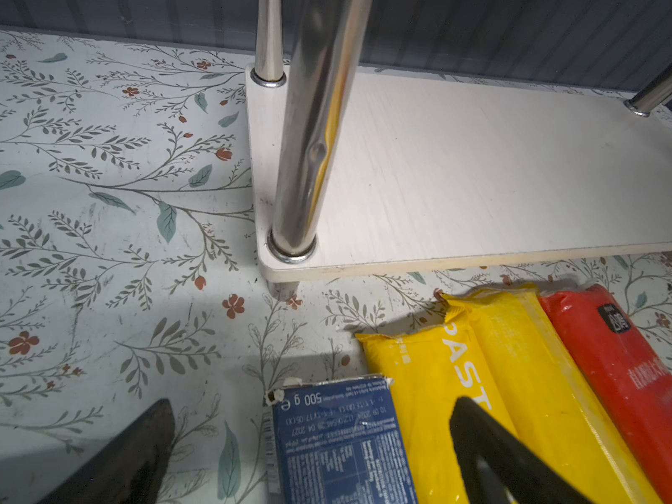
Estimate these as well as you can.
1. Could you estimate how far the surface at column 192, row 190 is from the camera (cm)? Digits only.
24.3
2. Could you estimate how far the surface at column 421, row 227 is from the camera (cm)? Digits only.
20.1
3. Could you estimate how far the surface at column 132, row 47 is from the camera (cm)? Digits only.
31.7
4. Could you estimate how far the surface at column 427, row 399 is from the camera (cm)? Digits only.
18.2
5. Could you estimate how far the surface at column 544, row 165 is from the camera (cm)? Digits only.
27.2
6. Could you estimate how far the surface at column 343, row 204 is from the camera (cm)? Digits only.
19.3
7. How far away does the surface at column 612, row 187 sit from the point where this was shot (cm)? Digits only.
28.0
